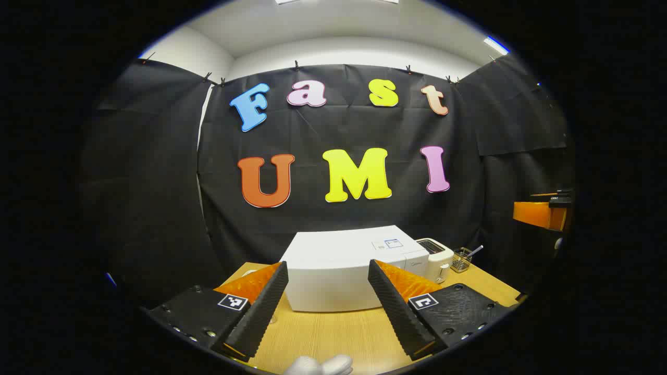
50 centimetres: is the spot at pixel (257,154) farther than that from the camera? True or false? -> True
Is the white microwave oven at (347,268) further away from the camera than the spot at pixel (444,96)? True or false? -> False
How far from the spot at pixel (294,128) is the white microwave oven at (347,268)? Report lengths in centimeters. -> 76.3 centimetres
